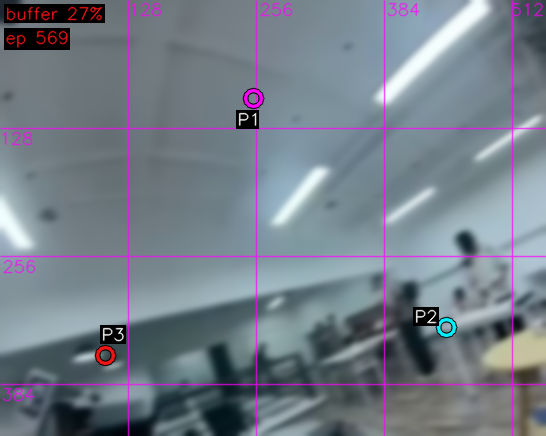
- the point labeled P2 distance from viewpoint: 2.08 meters
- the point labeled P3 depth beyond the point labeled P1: 3.96 meters
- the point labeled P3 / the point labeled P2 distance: 9.29 meters
